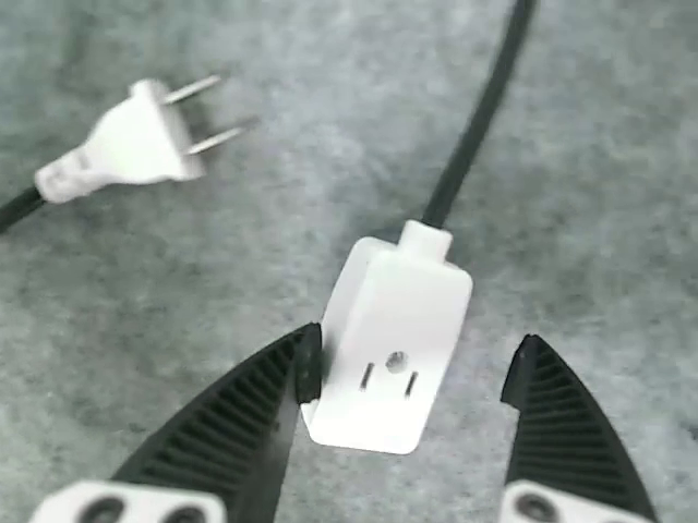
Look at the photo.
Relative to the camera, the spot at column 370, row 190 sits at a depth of 12.7 cm.
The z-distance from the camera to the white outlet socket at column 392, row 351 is 11.6 cm.
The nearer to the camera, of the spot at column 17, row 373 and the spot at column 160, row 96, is the spot at column 160, row 96.
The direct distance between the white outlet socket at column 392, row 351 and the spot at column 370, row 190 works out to 4.1 cm.
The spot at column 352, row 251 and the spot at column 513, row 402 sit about 5.2 cm from each other.
